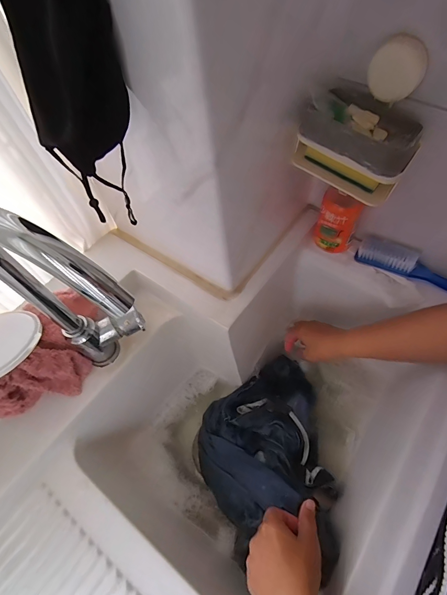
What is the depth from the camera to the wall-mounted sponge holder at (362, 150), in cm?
38.0
